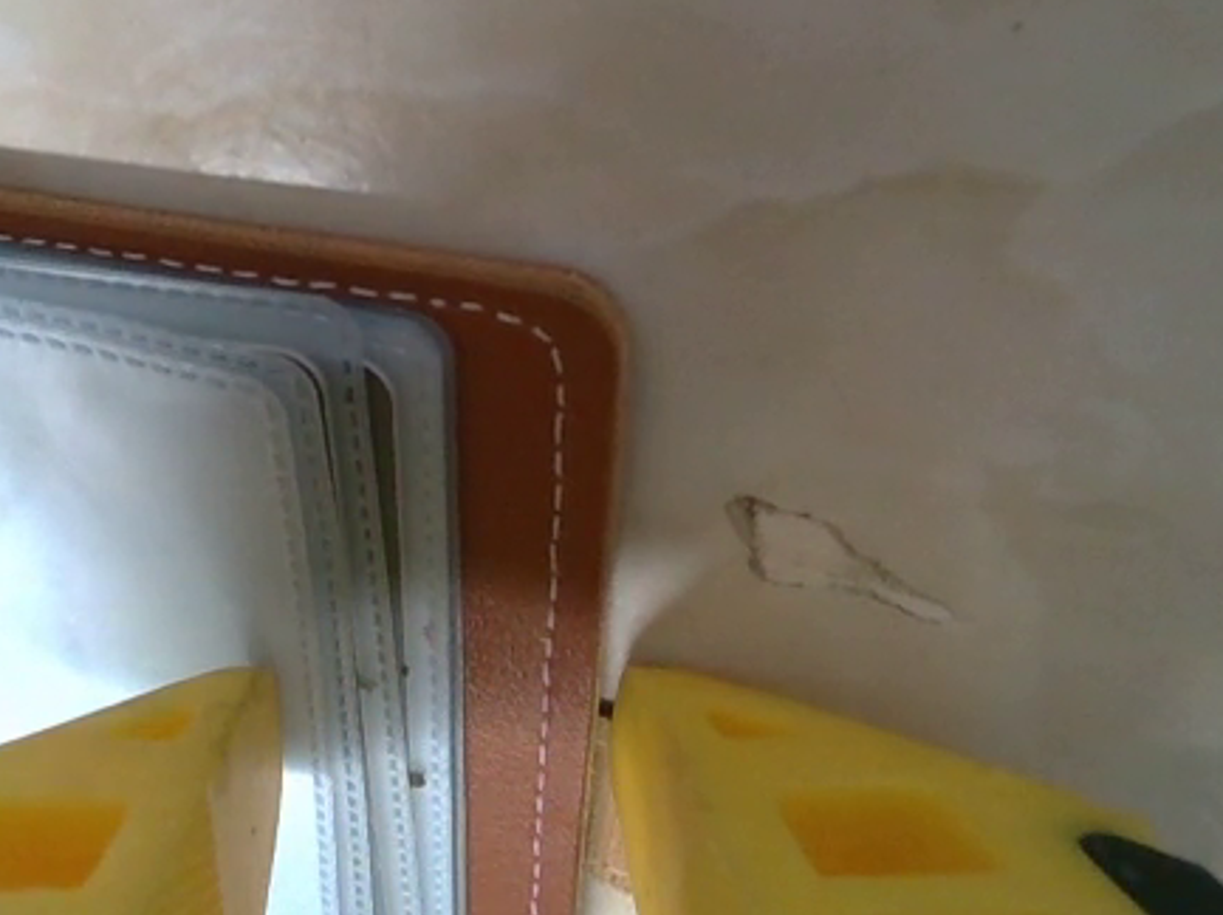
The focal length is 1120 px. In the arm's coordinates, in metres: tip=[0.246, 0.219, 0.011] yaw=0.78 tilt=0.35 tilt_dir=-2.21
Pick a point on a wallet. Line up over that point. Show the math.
Wallet: pixel (515, 343)
Spot straight below the gripper: (457, 719)
Offset right in the picture ≈ 0.003 m
Offset up in the picture ≈ 0.037 m
Picture right, in the arm's axes = (cos(yaw), sin(yaw)) = (cos(0.78), sin(0.78)) = (0.711, 0.703)
Picture up, in the arm's axes = (-sin(yaw), cos(yaw)) = (-0.703, 0.711)
Move = offset right * picture right + offset up * picture up = 0.003 * (0.711, 0.703) + 0.037 * (-0.703, 0.711) = (-0.024, 0.028) m
Goal = tip + move = (0.246, 0.219) + (-0.024, 0.028) = (0.222, 0.247) m
Length of the move = sqrt((-0.024)^2 + 0.028^2) = 0.037 m
Lined up before the move (within 0.02 m)? 0.037 >= 0.02, so no
